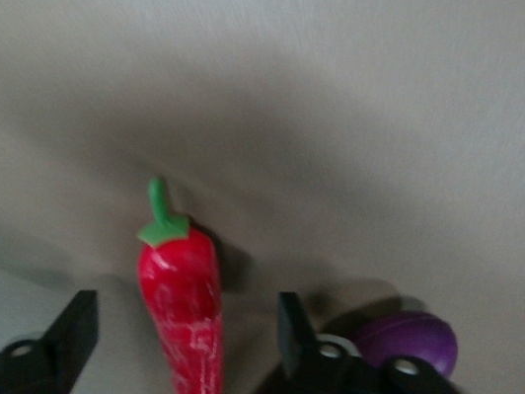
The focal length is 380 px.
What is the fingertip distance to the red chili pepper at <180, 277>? Close to 3.3 cm.
